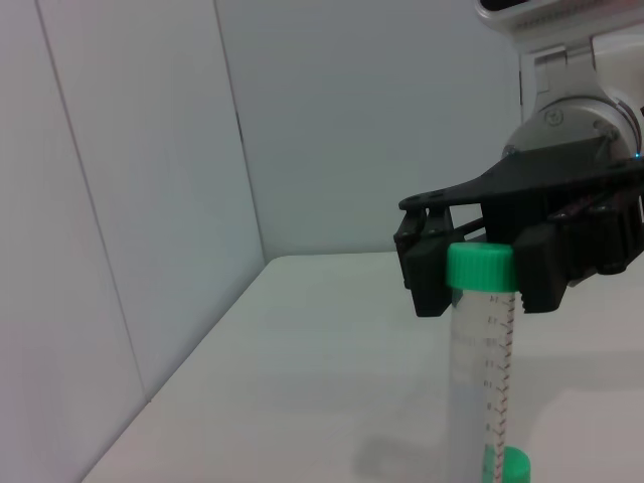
Input: the depth at pixel [335, 91]? Answer in inches. Tell me briefly.
Output: 32.8 inches.
Input: Estimate depth: pixel [458, 67]. Answer in inches. Tell me briefly.
Output: Around 31.2 inches.
Input: Depth of pixel [240, 251] from the viewer? Answer in inches. Tell me briefly.
Output: Approximately 33.7 inches.
Input: How far away does pixel [576, 449] sit from the point where this was shot? Answer in inches. Answer in a sentence.
Output: Its depth is about 18.3 inches.
Input: Please give distance of pixel [552, 369] from pixel [518, 329]. Answer in inches. Tell me briefly.
Output: Somewhere around 3.2 inches.
Input: How far from the camera would you say pixel [552, 369] is? Answer in inches. Tell me briefly.
Output: Maybe 22.4 inches.
Input: How much distance separates the camera from pixel [518, 329]? Answer in inches. Tell me briefly.
Output: Maybe 25.4 inches.
